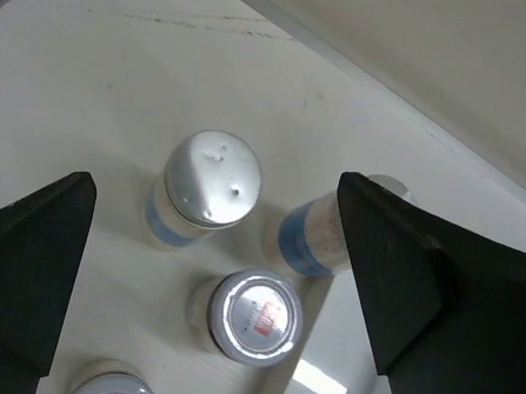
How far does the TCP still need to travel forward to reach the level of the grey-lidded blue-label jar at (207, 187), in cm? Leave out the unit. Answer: 6.1
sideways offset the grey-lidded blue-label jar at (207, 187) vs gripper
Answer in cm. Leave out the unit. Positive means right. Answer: -0.7
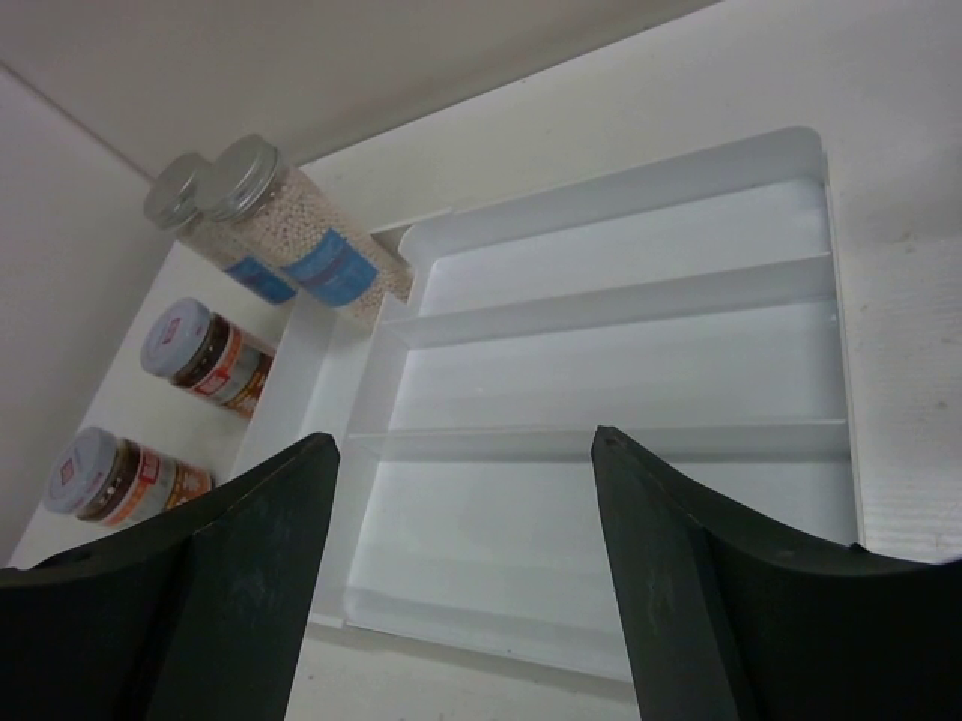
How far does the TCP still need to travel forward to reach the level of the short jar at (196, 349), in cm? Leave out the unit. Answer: 19.3
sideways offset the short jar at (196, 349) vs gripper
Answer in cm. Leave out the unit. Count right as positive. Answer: -19.4
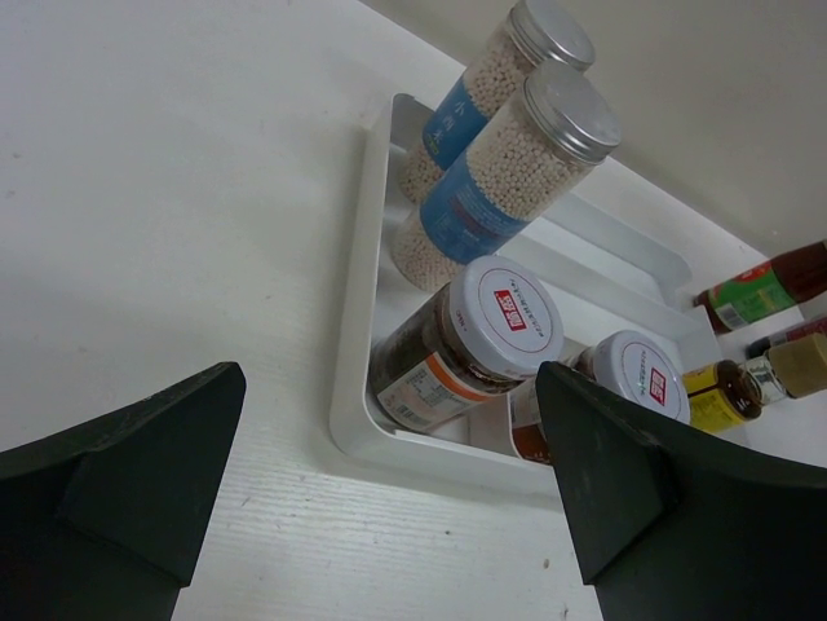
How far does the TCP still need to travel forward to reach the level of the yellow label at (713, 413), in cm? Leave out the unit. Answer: 6.1
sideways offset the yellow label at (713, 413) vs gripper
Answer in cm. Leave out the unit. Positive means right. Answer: +18.6
